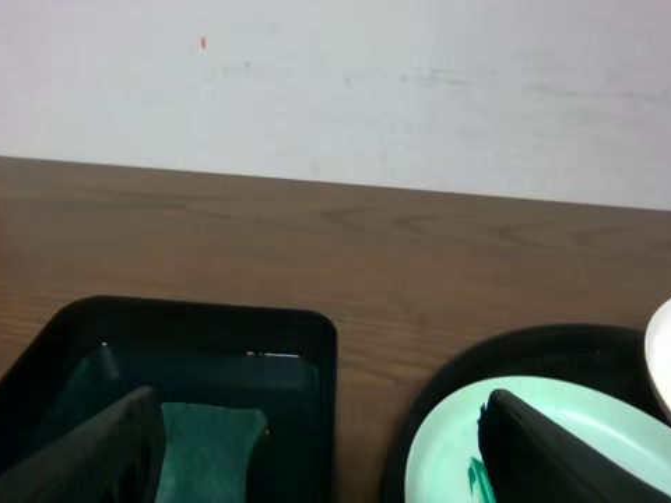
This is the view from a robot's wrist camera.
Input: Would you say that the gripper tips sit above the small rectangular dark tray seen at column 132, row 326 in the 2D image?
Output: No.
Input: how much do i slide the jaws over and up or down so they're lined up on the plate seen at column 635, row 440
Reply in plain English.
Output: The in-plane displacement between the gripper axis and the plate seen at column 635, row 440 amounts to 19.0 cm to the right and 15.0 cm down.
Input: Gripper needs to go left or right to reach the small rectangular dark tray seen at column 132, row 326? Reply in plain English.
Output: The lateral correction needed for the small rectangular dark tray seen at column 132, row 326 is to the left.
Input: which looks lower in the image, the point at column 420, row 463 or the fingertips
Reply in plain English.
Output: In the image, the point at column 420, row 463 appears lower than the fingertips.
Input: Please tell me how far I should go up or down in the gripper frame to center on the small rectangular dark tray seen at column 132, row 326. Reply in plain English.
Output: The TCP, moving up or down in the tool frame to center on the small rectangular dark tray seen at column 132, row 326, needs to go 11.7 cm down.
